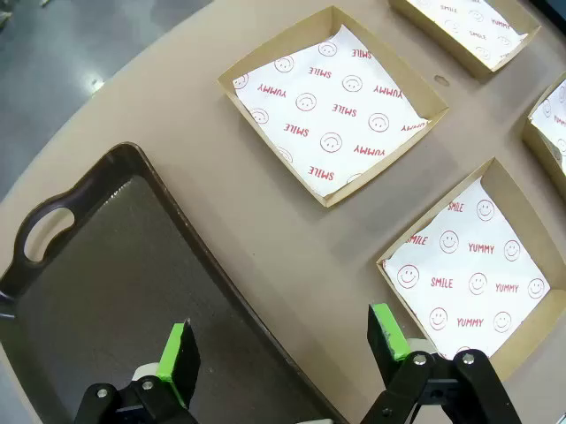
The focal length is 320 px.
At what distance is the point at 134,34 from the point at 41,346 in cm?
97.4

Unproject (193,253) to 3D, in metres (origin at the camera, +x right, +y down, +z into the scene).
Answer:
(-0.072, 0.030, 0.251)

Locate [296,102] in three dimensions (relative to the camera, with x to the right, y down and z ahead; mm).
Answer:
(12, -97, 264)

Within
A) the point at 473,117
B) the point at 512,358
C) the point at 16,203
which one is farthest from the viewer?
the point at 16,203

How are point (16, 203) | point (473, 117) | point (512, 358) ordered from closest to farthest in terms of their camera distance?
1. point (512, 358)
2. point (473, 117)
3. point (16, 203)

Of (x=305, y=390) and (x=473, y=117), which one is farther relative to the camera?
(x=473, y=117)

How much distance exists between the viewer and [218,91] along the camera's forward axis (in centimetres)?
27.7

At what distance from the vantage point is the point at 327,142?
0.26 m

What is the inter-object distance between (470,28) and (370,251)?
0.27 metres

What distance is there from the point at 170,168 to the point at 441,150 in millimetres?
236

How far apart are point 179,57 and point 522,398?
0.47 m

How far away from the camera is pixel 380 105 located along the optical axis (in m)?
0.26

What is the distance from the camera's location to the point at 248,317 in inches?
9.27

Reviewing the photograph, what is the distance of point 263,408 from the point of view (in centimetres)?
22.5

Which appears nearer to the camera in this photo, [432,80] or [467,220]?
[467,220]

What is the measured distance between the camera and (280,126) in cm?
26.2

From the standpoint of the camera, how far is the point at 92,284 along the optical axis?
0.26 m

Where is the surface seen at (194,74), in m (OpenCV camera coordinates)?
(-0.087, -0.139, 0.285)

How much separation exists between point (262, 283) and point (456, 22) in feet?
1.08

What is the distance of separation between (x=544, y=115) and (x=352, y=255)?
232 millimetres

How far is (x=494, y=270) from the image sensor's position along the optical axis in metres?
0.22

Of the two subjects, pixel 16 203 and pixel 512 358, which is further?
pixel 16 203

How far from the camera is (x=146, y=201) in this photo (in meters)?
0.27
